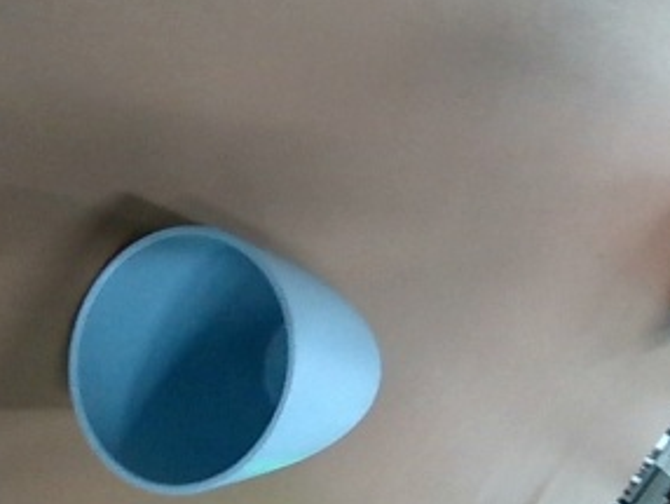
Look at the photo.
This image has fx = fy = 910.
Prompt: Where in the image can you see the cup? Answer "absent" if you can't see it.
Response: [209, 369]

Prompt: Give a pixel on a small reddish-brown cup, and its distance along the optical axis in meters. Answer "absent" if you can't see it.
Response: absent

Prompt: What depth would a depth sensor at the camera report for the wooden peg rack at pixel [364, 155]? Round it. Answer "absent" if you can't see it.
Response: absent

